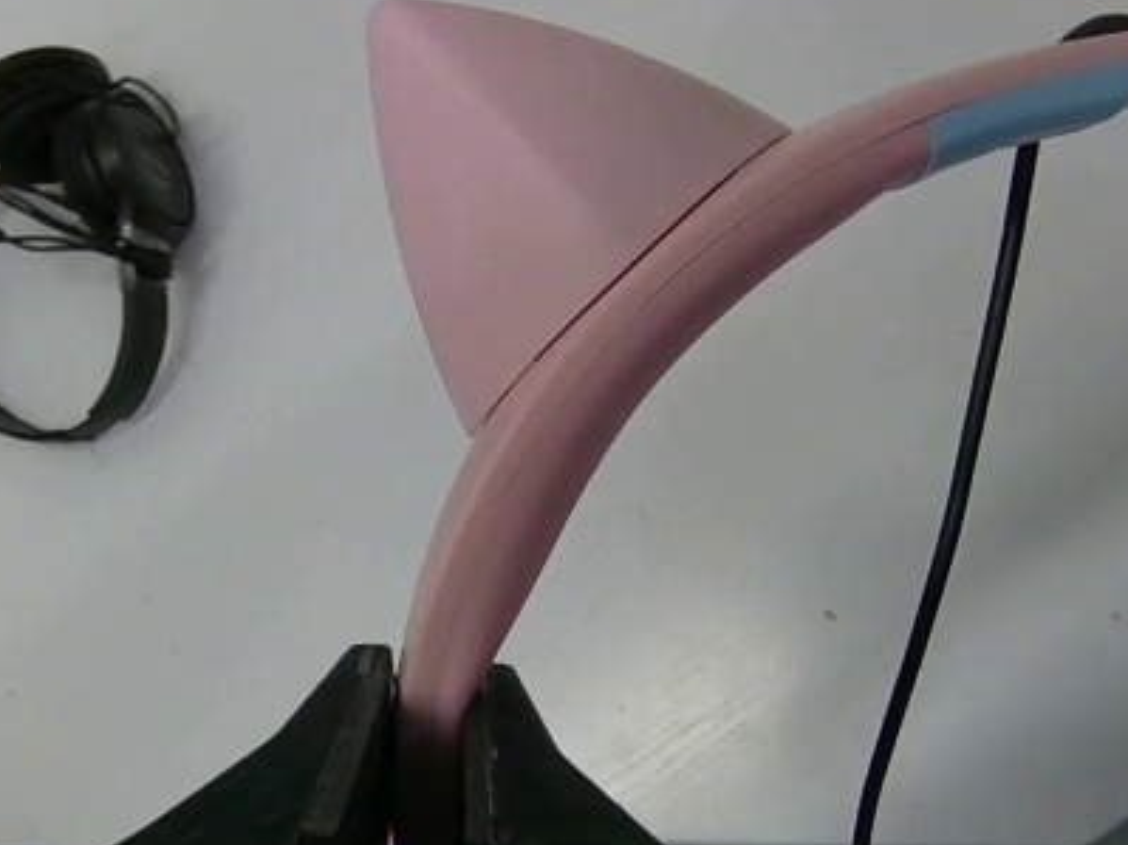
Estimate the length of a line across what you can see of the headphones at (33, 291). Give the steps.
Real size ≈ 17.8 cm
Endpoints: (2, 434), (86, 54)
Apparent size = √((86 - 2)² + (434 - 54)²) = 389 px
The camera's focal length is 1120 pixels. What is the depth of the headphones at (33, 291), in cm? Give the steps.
Distance = focal length · real size / apparent size = 1120 · 17.8 / 389 = 51.2 cm
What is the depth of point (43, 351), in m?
0.541
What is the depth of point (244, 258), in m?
0.512
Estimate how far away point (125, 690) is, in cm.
50.1
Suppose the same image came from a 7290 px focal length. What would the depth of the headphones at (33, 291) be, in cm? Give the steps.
Distance = focal length · real size / apparent size = 7290 · 17.8 / 389 = 333.6 cm
